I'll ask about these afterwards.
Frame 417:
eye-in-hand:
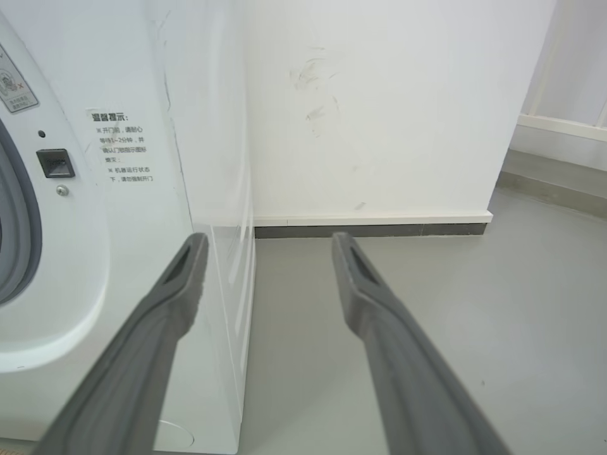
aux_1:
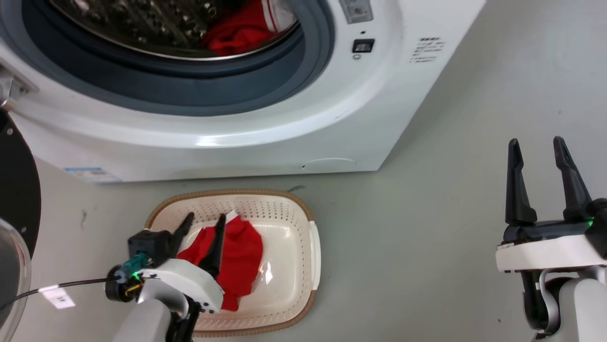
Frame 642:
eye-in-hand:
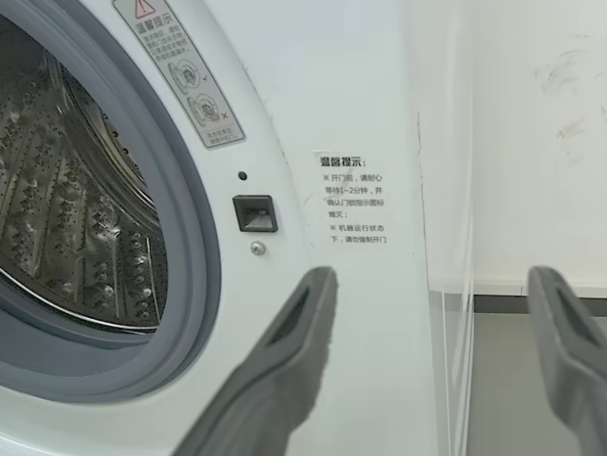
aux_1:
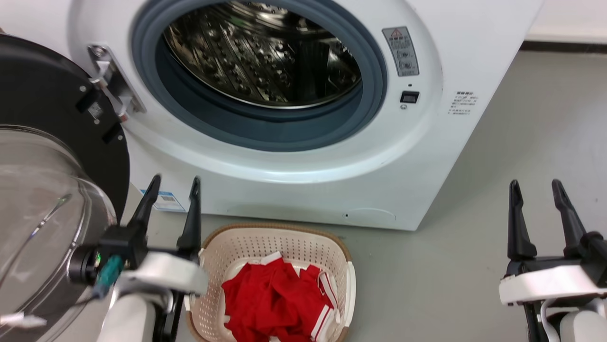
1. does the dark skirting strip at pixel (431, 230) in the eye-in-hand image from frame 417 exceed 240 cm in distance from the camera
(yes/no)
No
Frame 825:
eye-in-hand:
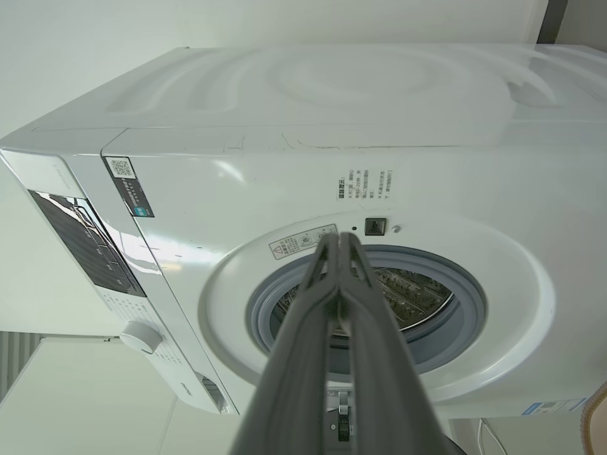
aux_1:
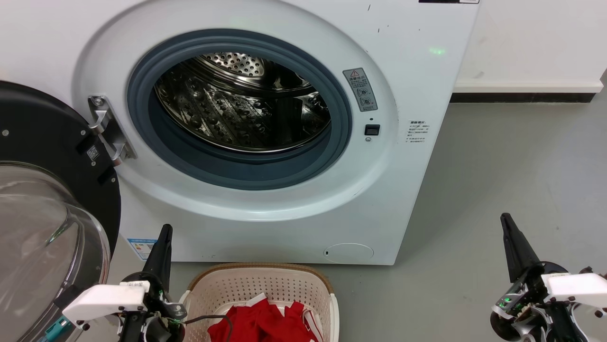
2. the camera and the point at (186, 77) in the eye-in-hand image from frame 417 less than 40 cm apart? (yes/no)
Yes
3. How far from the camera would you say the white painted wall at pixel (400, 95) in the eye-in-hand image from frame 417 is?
Roughly 78.5 cm
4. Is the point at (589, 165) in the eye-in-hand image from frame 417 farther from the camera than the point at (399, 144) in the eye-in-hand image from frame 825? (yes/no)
Yes
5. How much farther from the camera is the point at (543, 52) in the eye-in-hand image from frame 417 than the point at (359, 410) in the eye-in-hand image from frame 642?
91.3 cm
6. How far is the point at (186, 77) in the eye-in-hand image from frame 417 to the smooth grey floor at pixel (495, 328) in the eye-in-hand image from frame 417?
Roughly 77.3 cm
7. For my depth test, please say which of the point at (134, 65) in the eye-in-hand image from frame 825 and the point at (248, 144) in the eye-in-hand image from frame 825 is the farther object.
The point at (134, 65) in the eye-in-hand image from frame 825
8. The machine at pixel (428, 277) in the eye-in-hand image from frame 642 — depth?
Roughly 25.9 cm
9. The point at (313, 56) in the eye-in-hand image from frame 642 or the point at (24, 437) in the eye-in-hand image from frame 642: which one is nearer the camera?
The point at (313, 56) in the eye-in-hand image from frame 642
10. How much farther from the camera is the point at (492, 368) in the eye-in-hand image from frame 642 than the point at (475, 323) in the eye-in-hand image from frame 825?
36.1 cm
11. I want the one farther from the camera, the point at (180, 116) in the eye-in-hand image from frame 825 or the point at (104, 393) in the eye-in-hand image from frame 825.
The point at (104, 393) in the eye-in-hand image from frame 825
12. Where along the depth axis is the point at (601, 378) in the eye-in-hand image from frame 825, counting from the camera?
Roughly 49.2 cm
